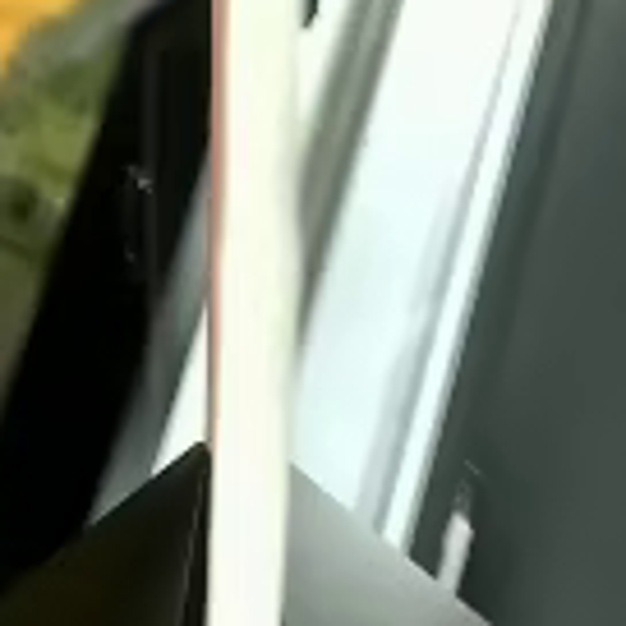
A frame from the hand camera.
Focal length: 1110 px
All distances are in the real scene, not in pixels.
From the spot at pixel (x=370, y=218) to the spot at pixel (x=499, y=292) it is 4.0 cm.
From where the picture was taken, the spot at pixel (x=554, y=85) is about 29.6 cm away.
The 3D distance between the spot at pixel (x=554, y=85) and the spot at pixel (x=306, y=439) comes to 11.4 cm.
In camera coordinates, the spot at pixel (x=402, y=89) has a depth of 30.8 cm.
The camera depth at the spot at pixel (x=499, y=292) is 28.7 cm.
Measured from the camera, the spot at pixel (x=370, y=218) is 30.0 cm away.
